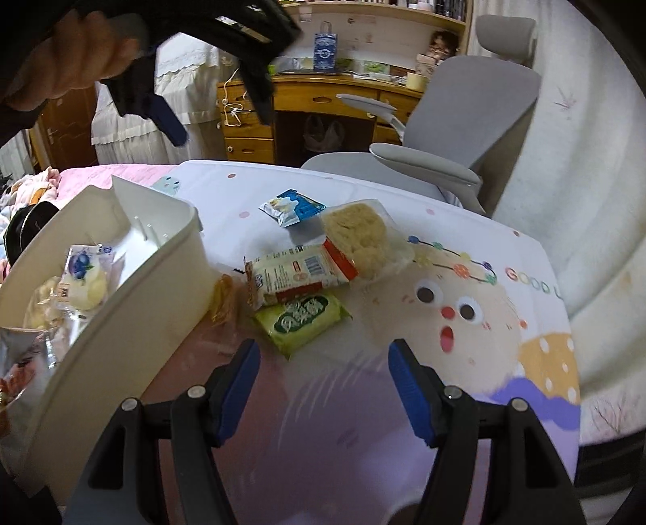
Query: Determine whether the point at (480, 212) or the point at (252, 141) is closer to the camera. Tell me briefly.
Result: That's the point at (480, 212).
Query: Which one is closer up, the point at (361, 223) or the point at (444, 99)? Tell me briefly.
Result: The nearer one is the point at (361, 223).
Query: What's the camera depth reading for the point at (185, 118)? Tell me briefly.
Result: I'd estimate 0.967 m.
Query: I'm checking: the point at (234, 177) further than 0.2 m from the camera? Yes or no?
Result: yes
Query: Based on this photo, what's the distance between the point at (480, 212) and the point at (234, 177)? Tell me briefly.
Result: 0.518 m
Query: From the viewpoint of this shot, is the point at (318, 458) under 0.06 m away? Yes or no?
Result: no
